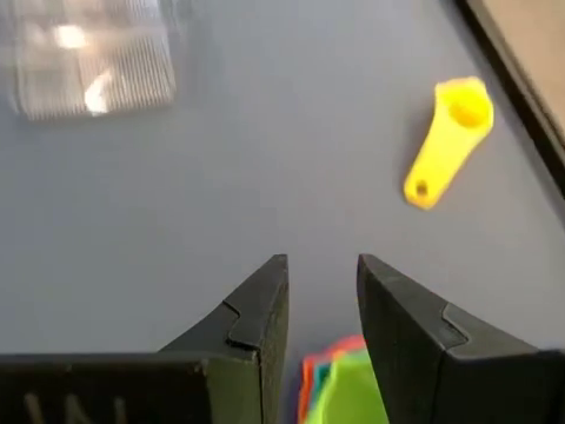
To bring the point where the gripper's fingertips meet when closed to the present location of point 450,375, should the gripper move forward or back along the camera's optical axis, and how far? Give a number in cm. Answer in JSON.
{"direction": "back", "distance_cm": 5.3}

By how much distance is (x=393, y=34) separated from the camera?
37.8cm

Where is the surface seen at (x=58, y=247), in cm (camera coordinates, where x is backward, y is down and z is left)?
(-25.7, 2.4, 14.9)

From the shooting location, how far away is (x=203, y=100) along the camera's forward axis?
0.319 m

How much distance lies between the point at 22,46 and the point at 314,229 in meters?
0.278

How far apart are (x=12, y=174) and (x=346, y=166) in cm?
24.6

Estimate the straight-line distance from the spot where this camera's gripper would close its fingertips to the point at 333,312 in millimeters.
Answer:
166

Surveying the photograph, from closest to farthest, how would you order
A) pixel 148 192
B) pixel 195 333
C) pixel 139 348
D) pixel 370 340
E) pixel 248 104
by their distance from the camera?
1. pixel 195 333
2. pixel 370 340
3. pixel 139 348
4. pixel 148 192
5. pixel 248 104

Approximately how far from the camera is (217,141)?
0.999 feet

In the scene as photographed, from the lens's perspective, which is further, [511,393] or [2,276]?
[2,276]

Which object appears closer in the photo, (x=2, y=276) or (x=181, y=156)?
(x=2, y=276)

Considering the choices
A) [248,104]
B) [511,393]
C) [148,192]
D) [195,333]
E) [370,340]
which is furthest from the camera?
[248,104]

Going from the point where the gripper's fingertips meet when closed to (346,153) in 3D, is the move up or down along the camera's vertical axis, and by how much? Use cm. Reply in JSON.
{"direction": "up", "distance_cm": 6.7}

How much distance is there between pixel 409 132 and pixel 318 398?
0.238 meters

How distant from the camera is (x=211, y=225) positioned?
0.909ft

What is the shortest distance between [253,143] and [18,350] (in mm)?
208

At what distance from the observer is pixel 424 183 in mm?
308

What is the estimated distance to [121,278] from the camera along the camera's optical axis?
0.255 m

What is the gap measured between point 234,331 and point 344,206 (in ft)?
0.789

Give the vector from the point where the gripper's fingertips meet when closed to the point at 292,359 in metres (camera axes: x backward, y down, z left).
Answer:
(-0.141, 0.078, 0.007)

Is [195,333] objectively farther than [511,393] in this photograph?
Yes

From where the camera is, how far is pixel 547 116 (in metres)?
0.349

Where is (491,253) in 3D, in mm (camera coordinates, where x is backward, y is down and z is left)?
(-299, 33, -167)

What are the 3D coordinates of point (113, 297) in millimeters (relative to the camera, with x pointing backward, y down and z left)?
(-250, 55, 109)

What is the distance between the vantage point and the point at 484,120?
1.065 feet

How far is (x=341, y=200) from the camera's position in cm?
29.8

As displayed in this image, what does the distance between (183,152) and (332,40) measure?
0.184m
